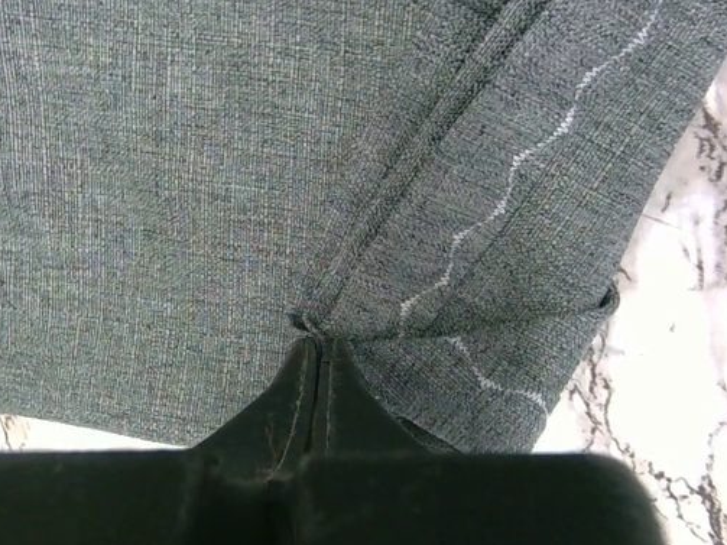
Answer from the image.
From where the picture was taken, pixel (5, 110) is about 14 cm away.
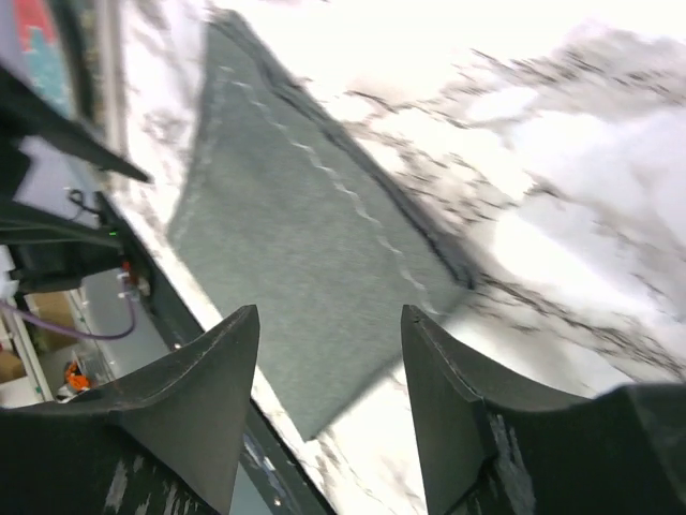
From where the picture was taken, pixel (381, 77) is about 21 cm away.
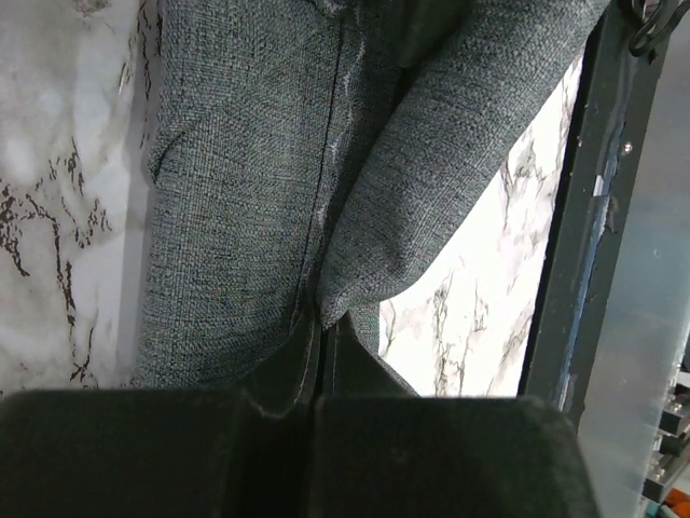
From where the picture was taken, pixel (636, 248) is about 42 cm away.
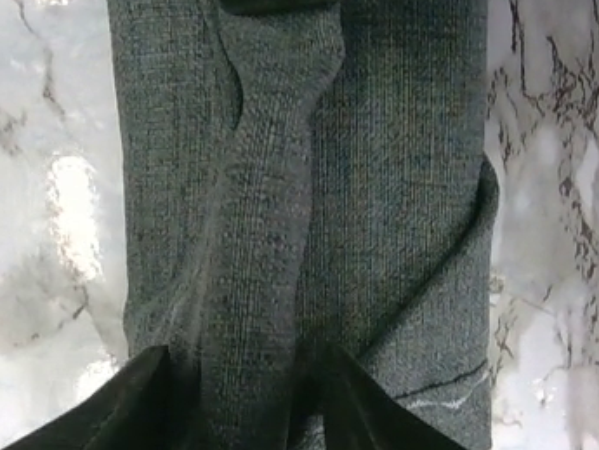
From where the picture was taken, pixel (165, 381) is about 13 cm away.
